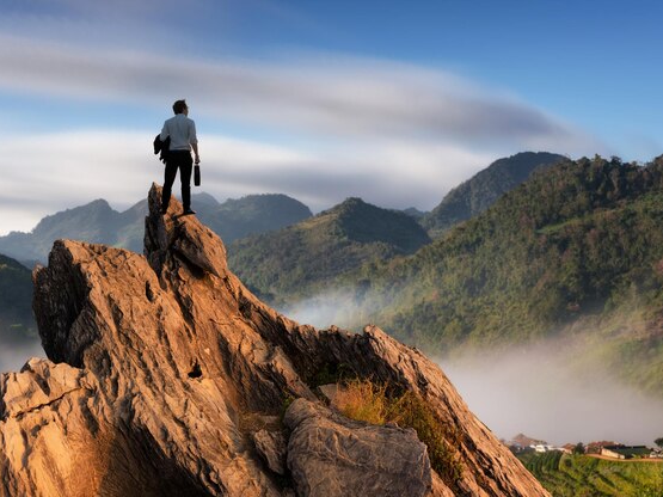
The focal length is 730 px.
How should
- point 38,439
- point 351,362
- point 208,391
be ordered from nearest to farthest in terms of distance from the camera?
point 38,439
point 208,391
point 351,362

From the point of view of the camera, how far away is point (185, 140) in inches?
712

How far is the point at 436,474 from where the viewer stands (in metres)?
14.5

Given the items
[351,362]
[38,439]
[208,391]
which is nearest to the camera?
[38,439]

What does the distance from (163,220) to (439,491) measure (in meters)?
9.72

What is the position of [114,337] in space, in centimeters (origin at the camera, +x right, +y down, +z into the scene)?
(-445, 182, 1486)

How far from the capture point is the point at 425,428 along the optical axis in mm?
15305

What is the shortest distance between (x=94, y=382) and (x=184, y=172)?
6.44m

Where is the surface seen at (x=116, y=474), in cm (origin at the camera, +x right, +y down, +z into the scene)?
(-388, 408, 1308)

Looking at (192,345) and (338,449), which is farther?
(192,345)

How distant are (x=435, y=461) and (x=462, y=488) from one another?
2.66ft

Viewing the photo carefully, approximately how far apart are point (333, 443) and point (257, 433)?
1.57 m

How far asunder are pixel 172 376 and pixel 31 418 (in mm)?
2748

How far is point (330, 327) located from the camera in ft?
59.7

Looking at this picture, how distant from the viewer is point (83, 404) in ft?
43.6

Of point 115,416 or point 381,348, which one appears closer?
point 115,416

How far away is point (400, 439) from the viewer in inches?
519

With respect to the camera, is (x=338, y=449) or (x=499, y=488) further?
(x=499, y=488)

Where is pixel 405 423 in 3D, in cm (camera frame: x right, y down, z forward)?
(156, 370, 1536)

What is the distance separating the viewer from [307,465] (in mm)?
12787

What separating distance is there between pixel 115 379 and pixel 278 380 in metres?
3.89

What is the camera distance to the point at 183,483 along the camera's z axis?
42.2 ft

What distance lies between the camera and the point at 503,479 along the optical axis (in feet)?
54.2
